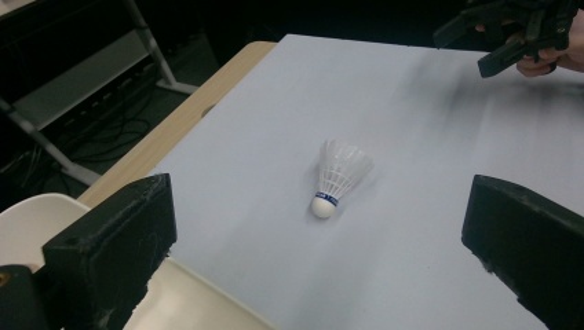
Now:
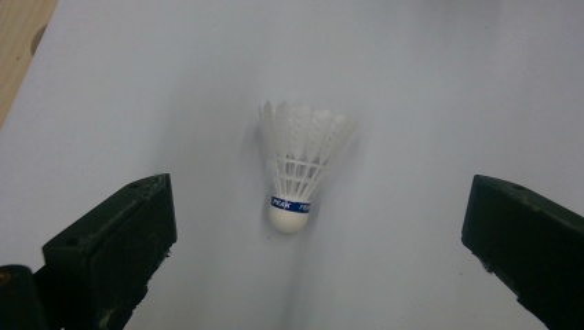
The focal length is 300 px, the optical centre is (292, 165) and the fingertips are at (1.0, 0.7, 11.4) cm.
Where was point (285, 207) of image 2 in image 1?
[323, 196]
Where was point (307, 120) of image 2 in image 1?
[344, 149]
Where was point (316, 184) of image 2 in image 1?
[343, 190]
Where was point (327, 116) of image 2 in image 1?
[355, 149]
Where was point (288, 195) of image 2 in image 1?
[326, 191]
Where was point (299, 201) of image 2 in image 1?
[331, 195]
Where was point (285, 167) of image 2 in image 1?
[327, 174]
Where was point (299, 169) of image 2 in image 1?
[335, 176]
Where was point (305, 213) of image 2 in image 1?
[334, 205]
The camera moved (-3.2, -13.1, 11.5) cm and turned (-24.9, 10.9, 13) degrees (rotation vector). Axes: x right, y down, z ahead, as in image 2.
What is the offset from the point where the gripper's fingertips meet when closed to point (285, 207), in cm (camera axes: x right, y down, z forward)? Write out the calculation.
Match in image 1: (323, 196)
Lens distortion: small
Corrected for the turn = (323, 196) rotated by (24.9, -10.9, -13) degrees = (256, 61)
Disparity in y = 61 - 207 = -146 px
Pixels from centre = 61 - 165 = -104 px
Depth = (focal length * move down - pixels from centre * move ahead) / disparity = (300 * (-13.1) - (-104) * 11.5) / (-146) = (-3930 - (-1196)) / (-146) = -2734 / (-146) = 18.7 cm
Right of the camera = (x - centre x) * depth / focal length = (285 - 292) * 18.7 / 300 = -0.4 cm
Down from the camera = (y - centre y) * depth / focal length = (207 - 165) * 18.7 / 300 = 2.6 cm
From the fingertips = (right, down, depth) - fingertips = (-0.4, 2.6, 18.7) - (1.0, 0.7, 11.4) = (-1.4, 1.9, 7.3) cm
Would closing now pinch that exact spot? no
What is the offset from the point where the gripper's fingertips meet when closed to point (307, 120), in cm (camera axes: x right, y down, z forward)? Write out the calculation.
Match in image 1: (344, 149)
Lens distortion: small
Corrected for the turn = (344, 149) rotated by (24.9, -10.9, -13) degrees = (267, 1)
Disparity in y = 1 - 120 = -119 px
Pixels from centre = 1 - 165 = -164 px
Depth = (focal length * move down - pixels from centre * move ahead) / disparity = (300 * (-13.1) - (-164) * 11.5) / (-119) = (-3930 - (-1886)) / (-119) = -2044 / (-119) = 17.2 cm
Right of the camera = (x - centre x) * depth / focal length = (307 - 292) * 17.2 / 300 = 0.9 cm
Down from the camera = (y - centre y) * depth / focal length = (120 - 165) * 17.2 / 300 = -2.6 cm
From the fingertips = (right, down, depth) - fingertips = (0.9, -2.6, 17.2) - (1.0, 0.7, 11.4) = (-0.1, -3.3, 5.8) cm
Would closing now pinch that exact spot? no
